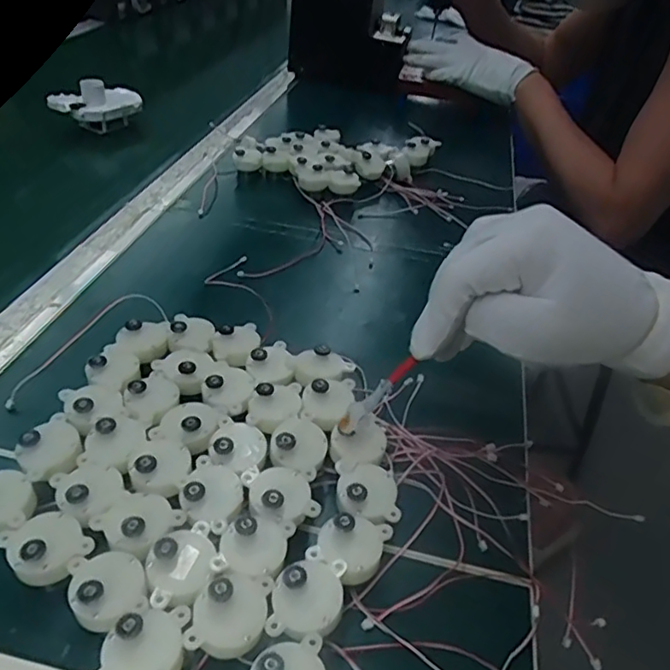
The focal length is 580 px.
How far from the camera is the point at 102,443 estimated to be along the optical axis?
32.2 cm

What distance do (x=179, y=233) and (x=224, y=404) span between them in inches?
9.96

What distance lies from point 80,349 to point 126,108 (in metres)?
0.435

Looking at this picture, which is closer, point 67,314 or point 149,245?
point 67,314

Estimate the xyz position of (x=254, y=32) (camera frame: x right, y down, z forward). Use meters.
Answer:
(-0.230, -0.864, 1.667)

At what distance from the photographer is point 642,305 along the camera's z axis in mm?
279

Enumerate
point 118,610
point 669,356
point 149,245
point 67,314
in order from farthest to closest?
1. point 149,245
2. point 67,314
3. point 669,356
4. point 118,610

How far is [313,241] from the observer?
0.551 m

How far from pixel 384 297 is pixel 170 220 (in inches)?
8.83

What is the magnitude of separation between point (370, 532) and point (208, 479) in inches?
3.52

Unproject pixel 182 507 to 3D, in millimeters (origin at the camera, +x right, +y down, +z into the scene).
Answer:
(-77, 87, 297)

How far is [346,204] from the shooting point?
0.619 meters

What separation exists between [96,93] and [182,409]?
1.705 feet

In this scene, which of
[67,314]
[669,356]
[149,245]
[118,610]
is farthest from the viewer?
[149,245]

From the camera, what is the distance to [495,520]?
1.081ft

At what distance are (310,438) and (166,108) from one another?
3.913 feet

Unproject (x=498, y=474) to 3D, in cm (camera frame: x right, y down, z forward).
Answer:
(9.8, 8.4, 35.1)

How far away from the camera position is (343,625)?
0.282m

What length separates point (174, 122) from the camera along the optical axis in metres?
1.351

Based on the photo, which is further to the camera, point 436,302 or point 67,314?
point 67,314

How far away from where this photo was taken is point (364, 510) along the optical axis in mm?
305

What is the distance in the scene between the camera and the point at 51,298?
453mm

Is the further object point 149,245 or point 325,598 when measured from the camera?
point 149,245
